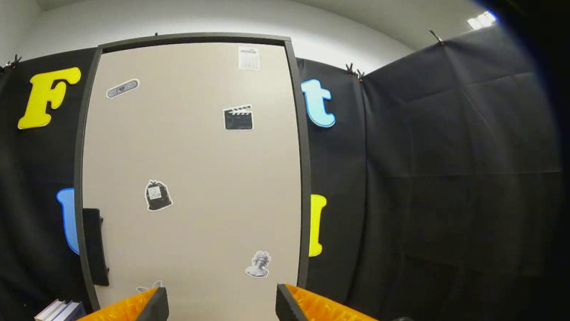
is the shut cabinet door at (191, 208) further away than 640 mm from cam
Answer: no
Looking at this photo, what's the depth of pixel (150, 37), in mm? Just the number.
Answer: 334
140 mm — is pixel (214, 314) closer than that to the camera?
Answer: no
